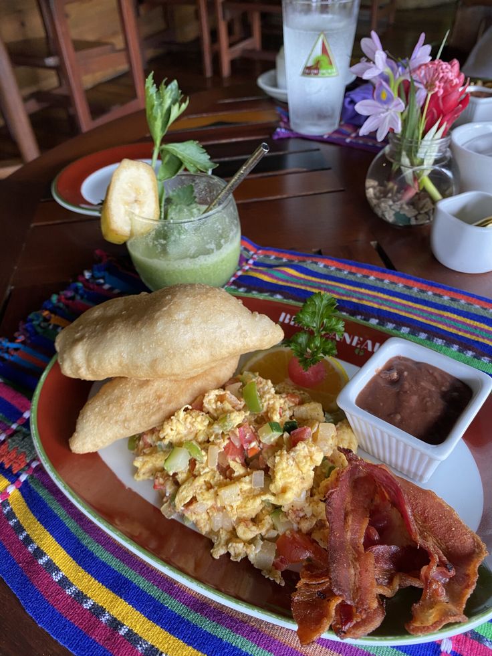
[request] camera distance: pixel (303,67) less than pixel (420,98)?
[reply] Nope
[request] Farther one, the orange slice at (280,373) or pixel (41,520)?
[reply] The orange slice at (280,373)
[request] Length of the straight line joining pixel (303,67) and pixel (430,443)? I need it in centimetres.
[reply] 39.7 centimetres
